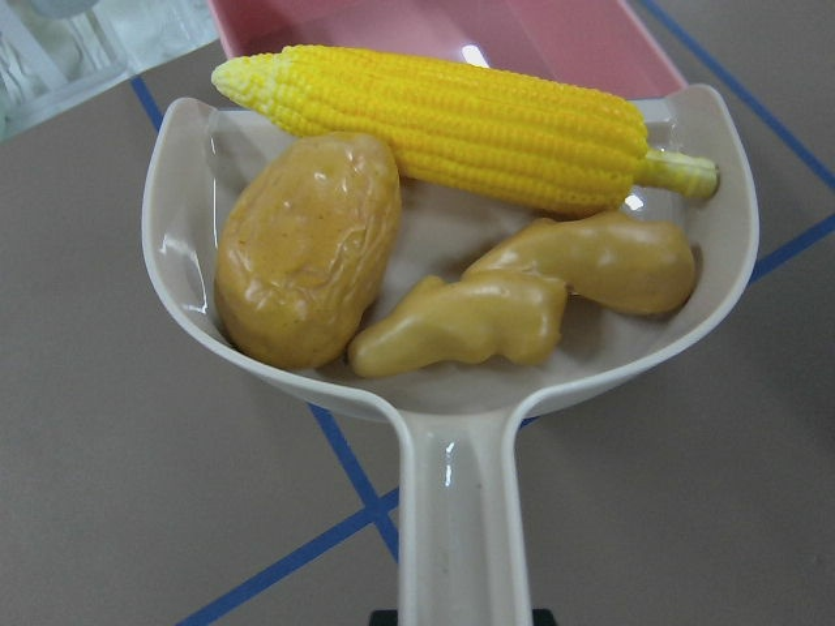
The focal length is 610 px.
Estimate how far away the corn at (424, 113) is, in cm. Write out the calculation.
Actual size ~ 18.5 cm
Edges: (223, 63), (715, 186)
Size in pixels = sqrt((715 - 223)**2 + (186 - 63)**2) = 507 px
Depth = focal length * actual size / size in pixels = 610 * 18.5 / 507 = 22.3 cm
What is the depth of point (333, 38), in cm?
48.9
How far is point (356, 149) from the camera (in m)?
0.199
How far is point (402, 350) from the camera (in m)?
0.195
